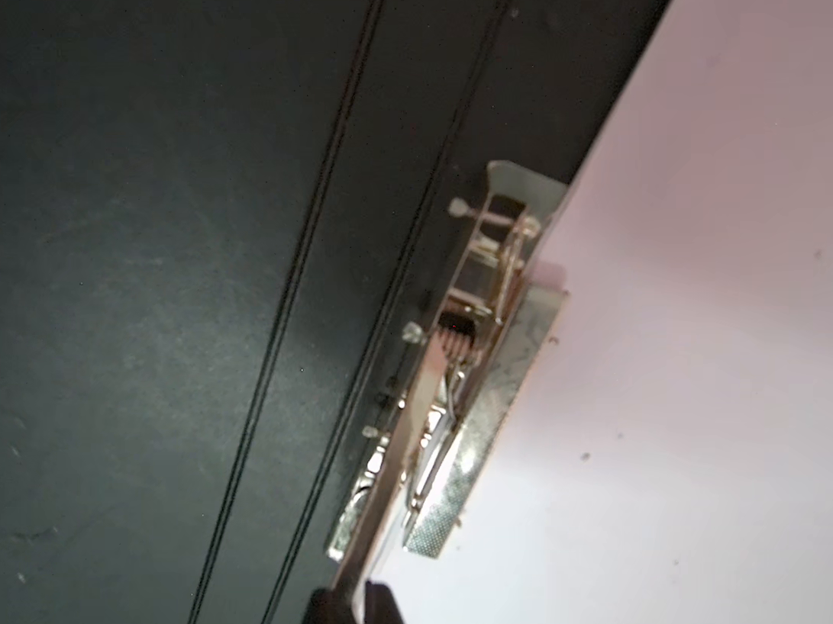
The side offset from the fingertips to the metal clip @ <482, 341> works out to 2.8 centimetres right.
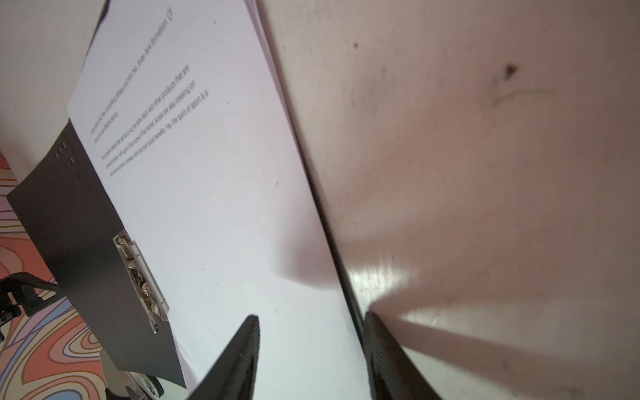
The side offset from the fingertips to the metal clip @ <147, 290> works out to 16.0 centimetres left.
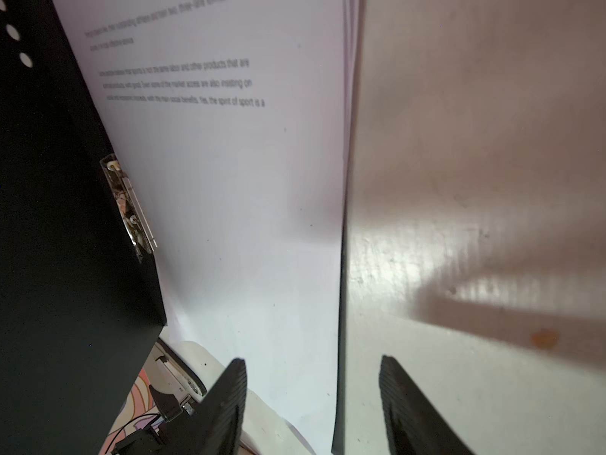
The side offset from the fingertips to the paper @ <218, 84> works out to 3.7 centimetres left.
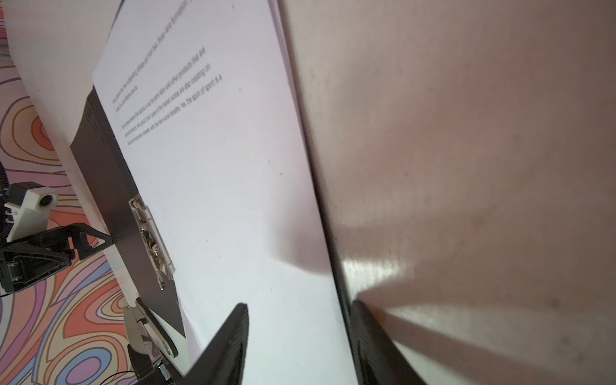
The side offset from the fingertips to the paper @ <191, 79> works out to 5.3 centimetres left.
